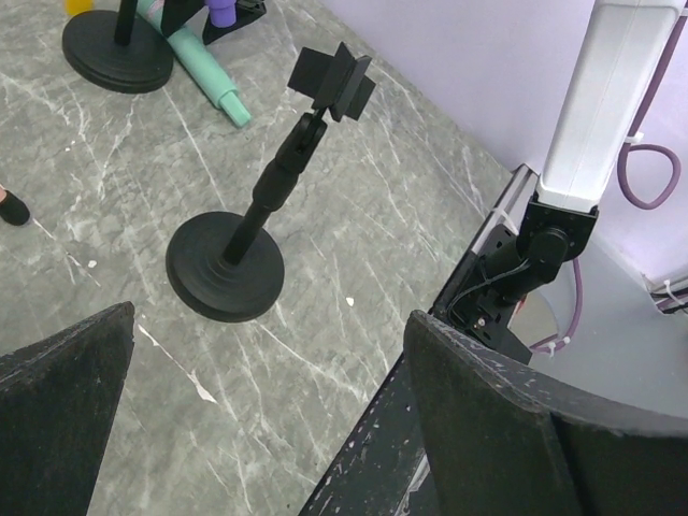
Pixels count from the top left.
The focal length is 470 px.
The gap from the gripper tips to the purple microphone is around 44.9 centimeters.
